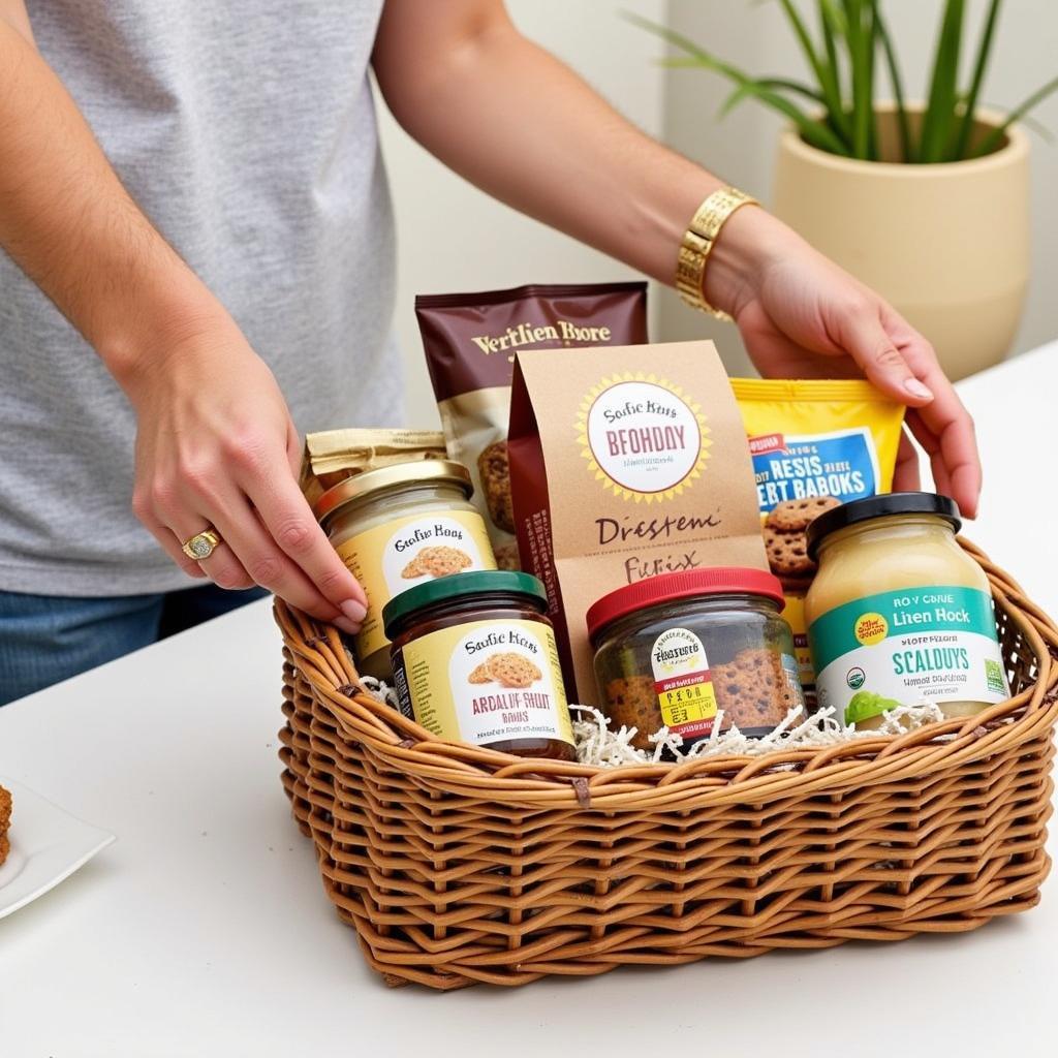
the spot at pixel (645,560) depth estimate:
1160 mm
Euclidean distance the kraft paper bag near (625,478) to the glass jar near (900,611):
172 mm
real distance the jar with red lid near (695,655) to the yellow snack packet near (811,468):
221 mm
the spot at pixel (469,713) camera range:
1016 mm
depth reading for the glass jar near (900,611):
1062 mm
